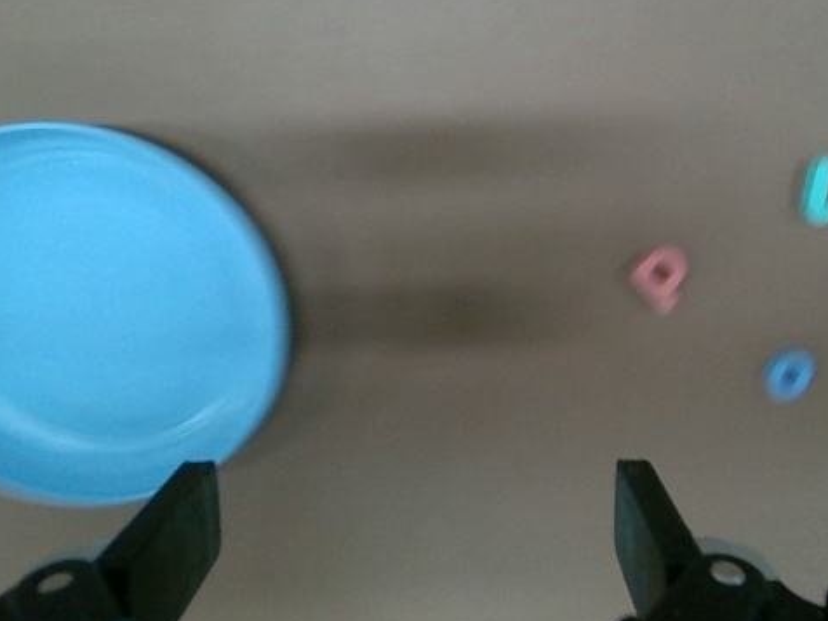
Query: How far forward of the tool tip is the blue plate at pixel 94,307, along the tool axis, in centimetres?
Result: 18.0 centimetres
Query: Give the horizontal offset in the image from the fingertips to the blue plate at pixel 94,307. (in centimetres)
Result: left by 17.8 centimetres
